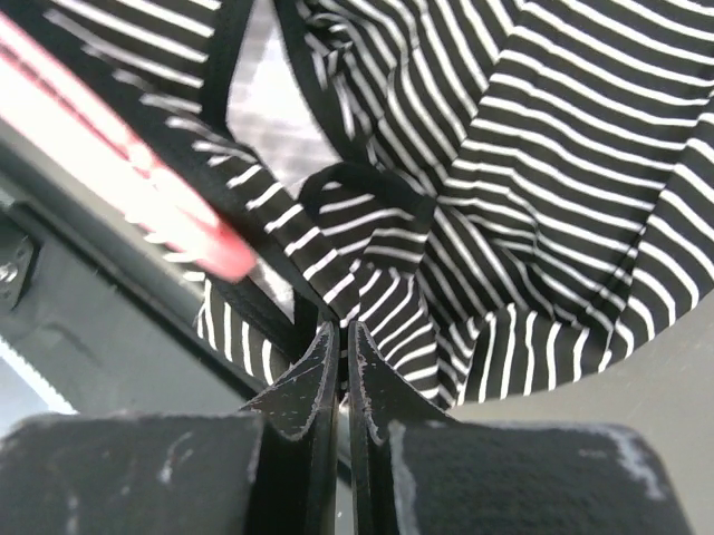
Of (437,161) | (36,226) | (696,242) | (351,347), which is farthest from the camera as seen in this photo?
(36,226)

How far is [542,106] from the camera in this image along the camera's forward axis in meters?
0.186

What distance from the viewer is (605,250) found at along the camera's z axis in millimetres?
181

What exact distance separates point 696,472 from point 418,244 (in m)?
0.171

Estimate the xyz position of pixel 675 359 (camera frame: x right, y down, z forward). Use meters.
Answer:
(0.150, 0.042, 0.204)

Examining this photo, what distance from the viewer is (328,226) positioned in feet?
0.628

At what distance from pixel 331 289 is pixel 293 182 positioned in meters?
0.086

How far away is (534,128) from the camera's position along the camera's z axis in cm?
18.8

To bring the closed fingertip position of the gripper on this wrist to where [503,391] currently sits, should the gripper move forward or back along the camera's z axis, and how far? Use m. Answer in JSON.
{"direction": "forward", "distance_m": 0.040}

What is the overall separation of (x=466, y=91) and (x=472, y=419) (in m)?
0.172

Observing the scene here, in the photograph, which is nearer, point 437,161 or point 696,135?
point 696,135

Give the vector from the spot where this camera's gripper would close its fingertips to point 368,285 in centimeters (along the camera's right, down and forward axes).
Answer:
(0.9, -1.4, 4.9)

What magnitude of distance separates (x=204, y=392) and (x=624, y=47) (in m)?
0.311

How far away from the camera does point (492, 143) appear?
0.651 feet

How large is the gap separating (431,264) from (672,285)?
103 mm

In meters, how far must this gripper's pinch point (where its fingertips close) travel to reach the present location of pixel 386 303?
0.054

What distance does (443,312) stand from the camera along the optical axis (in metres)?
0.231

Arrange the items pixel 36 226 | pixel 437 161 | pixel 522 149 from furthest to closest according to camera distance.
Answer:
1. pixel 36 226
2. pixel 437 161
3. pixel 522 149

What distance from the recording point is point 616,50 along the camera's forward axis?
180 millimetres

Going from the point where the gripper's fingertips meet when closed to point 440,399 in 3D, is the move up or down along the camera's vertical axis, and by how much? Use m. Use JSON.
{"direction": "down", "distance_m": 0.040}

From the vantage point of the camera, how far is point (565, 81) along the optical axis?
0.184 meters

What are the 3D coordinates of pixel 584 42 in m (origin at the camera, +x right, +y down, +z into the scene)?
(0.095, -0.096, 0.181)

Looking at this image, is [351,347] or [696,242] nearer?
[351,347]

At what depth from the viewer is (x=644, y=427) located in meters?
0.212

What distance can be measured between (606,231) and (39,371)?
0.431m

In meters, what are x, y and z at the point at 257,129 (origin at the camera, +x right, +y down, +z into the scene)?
(-0.047, -0.067, 0.207)

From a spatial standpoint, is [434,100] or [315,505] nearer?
[315,505]
